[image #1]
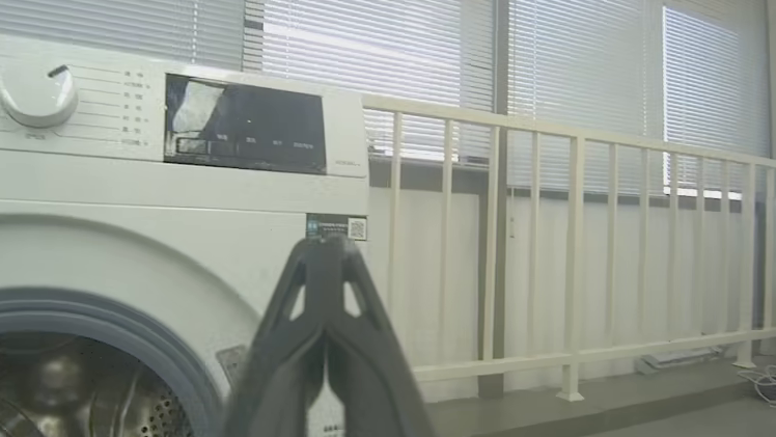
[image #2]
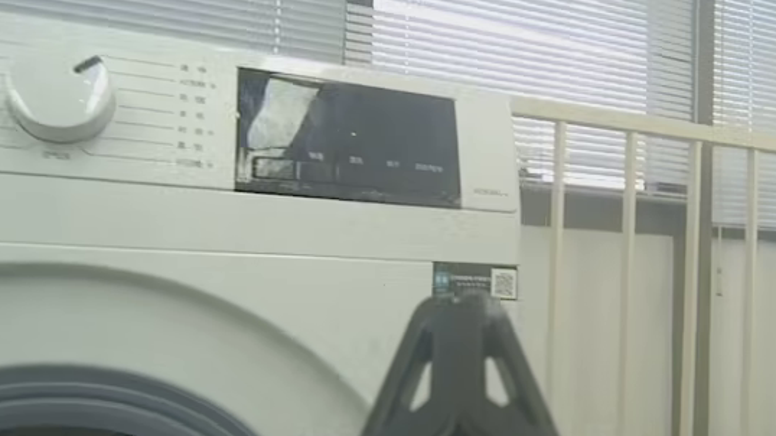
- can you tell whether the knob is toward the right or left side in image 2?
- left
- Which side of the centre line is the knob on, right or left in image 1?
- left
